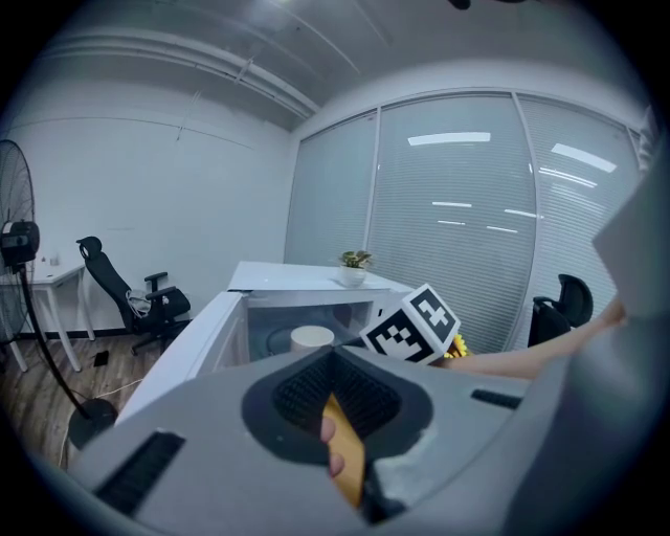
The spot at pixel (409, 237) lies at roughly 98 cm from the camera.
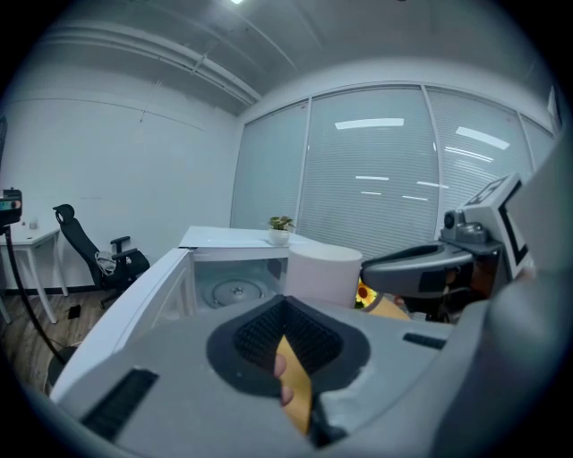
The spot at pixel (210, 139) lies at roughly 157 cm from the camera.
